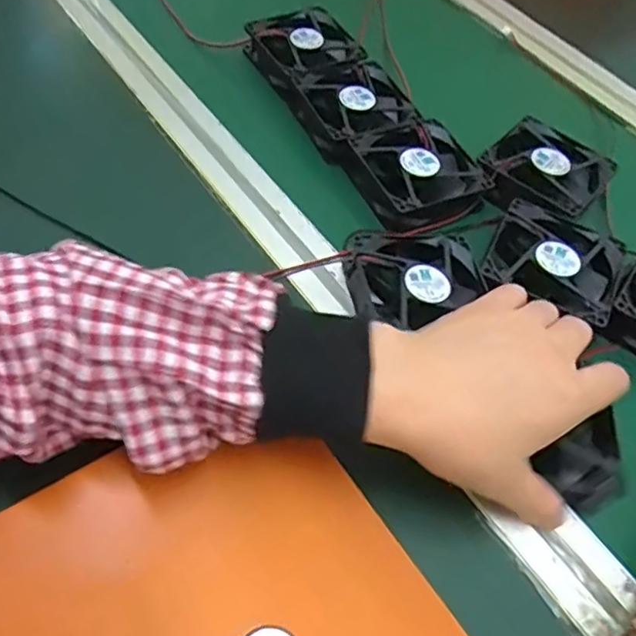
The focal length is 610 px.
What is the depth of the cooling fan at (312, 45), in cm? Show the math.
Edges: (253, 63), (341, 25)
True size ~ 8.1 cm
Apparent size = sqrt((341 - 253)**2 + (63 - 25)**2) = 96 px
Depth = focal length * true size / apparent size = 610 * 8.1 / 96 = 51.5 cm
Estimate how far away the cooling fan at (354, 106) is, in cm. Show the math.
Edges: (303, 129), (390, 77)
True size ~ 8.0 cm
Apparent size = sqrt((390 - 303)**2 + (129 - 77)**2) = 101 px
Depth = focal length * true size / apparent size = 610 * 8.0 / 101 = 48.3 cm
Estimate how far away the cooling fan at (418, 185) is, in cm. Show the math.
Edges: (386, 127), (445, 220)
True size ~ 8.0 cm
Apparent size = sqrt((445 - 386)**2 + (220 - 127)**2) = 110 px
Depth = focal length * true size / apparent size = 610 * 8.0 / 110 = 44.4 cm
